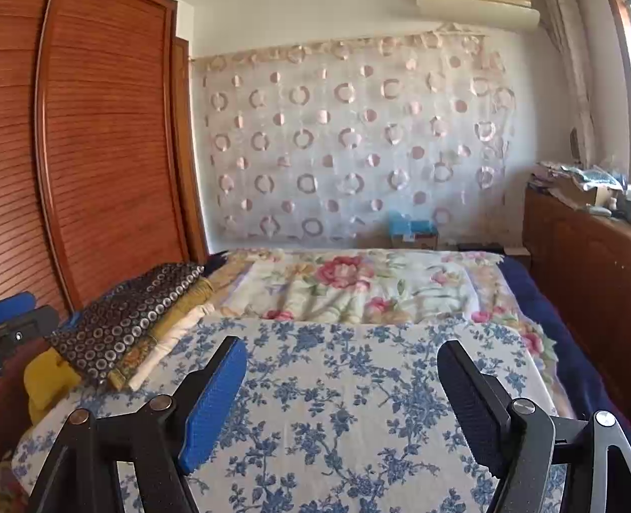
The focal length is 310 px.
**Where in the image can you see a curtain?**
<350, 142>

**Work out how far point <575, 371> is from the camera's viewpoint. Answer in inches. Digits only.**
21.4

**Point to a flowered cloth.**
<350, 419>

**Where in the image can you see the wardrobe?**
<99, 137>

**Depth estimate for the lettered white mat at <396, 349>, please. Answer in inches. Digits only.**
no lettered white mat visible

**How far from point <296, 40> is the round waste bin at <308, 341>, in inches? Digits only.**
not visible

